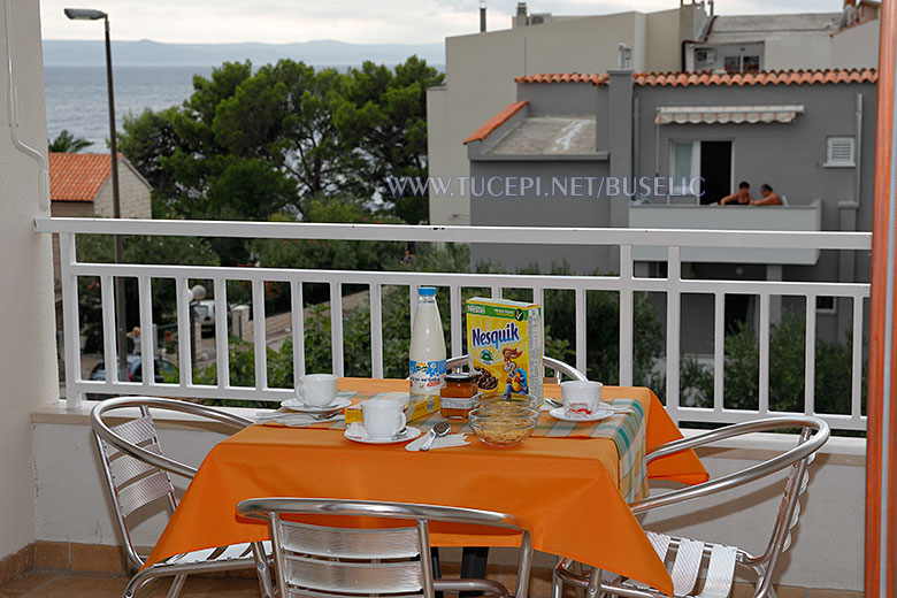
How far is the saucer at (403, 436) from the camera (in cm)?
188.6
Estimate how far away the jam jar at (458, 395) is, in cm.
202.7
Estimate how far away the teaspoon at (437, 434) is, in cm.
193.1
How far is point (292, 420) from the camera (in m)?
2.041
